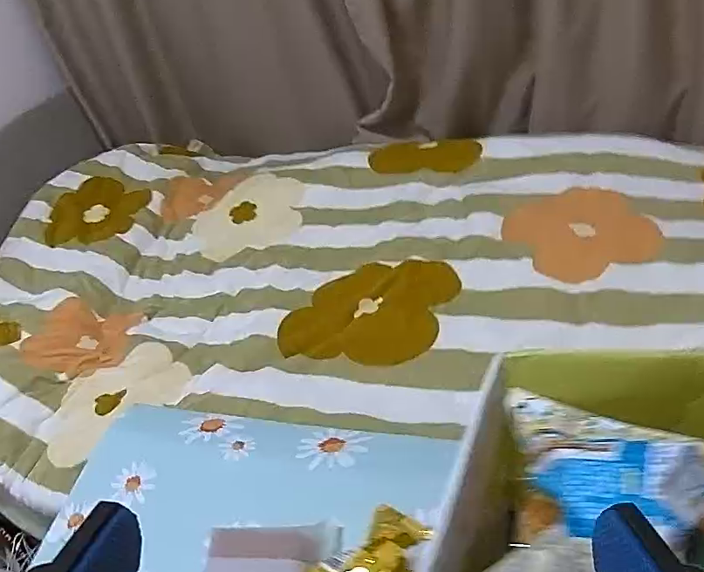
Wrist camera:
the spot at [273, 126] range from camera (m): 1.635
depth at the spot at [466, 381] (m): 0.726
the spot at [647, 493] z distance from camera (m): 0.173
